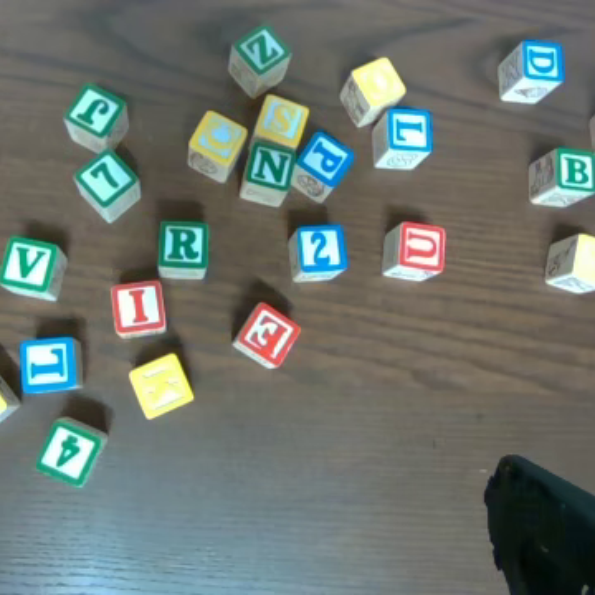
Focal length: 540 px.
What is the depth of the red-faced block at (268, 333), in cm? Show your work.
Physical span ~ 3.2 cm
Edges: (253, 359), (281, 314)
Span in pixels = sqrt((281 - 253)**2 + (359 - 314)**2) = 53 px
Distance = focal length * physical span / span in pixels = 540 * 3.2 / 53 = 32.6 cm
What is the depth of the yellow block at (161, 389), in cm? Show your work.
Physical span ~ 3.1 cm
Edges: (150, 362), (171, 410)
Span in pixels = sqrt((171 - 150)**2 + (410 - 362)**2) = 52 px
Distance = focal length * physical span / span in pixels = 540 * 3.1 / 52 = 32.2 cm
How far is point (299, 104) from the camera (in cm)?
35.4
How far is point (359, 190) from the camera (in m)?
0.38
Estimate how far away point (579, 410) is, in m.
0.37
